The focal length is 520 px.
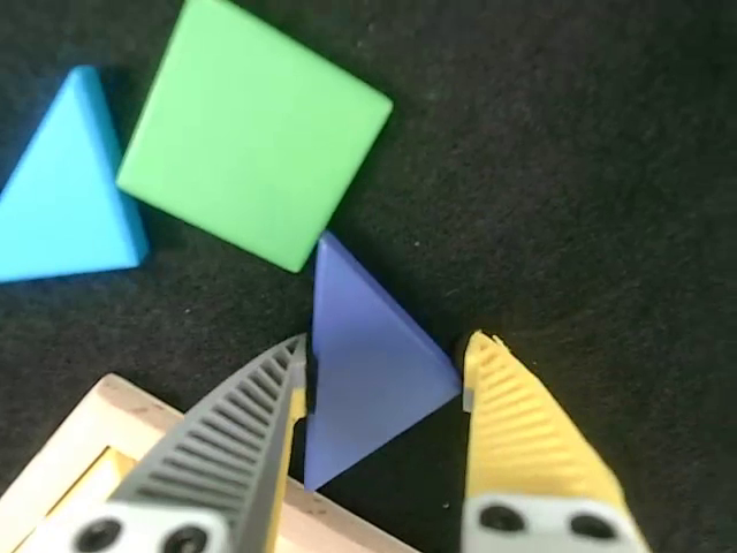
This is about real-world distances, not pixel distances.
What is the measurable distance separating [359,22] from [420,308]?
6.2cm

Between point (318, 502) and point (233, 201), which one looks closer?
point (233, 201)

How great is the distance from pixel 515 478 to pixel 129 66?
0.10 metres

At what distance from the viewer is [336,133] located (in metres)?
0.10

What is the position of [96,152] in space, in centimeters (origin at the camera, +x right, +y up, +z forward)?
(-5.0, 2.3, 10.1)

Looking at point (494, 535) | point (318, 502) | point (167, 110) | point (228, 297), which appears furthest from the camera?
point (318, 502)

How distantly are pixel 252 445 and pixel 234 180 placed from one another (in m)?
0.05

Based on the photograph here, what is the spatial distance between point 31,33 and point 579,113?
0.11 m

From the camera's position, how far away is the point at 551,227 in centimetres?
11.3

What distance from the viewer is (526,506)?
0.08 metres

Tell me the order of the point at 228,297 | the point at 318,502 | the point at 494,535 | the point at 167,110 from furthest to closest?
1. the point at 318,502
2. the point at 228,297
3. the point at 167,110
4. the point at 494,535

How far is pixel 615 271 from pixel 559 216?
0.066ft

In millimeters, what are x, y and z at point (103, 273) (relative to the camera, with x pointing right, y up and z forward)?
(-57, -1, 118)

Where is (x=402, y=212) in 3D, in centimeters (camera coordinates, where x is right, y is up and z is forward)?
(1.0, 1.2, 11.2)

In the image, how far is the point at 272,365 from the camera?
109 millimetres

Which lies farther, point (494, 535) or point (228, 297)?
point (228, 297)

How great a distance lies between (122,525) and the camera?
71 millimetres

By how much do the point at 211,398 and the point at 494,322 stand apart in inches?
2.60

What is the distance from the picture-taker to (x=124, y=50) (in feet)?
0.33

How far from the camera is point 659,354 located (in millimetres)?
127

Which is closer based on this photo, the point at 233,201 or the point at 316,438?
the point at 233,201

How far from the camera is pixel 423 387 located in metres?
0.12

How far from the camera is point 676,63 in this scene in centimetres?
10.3
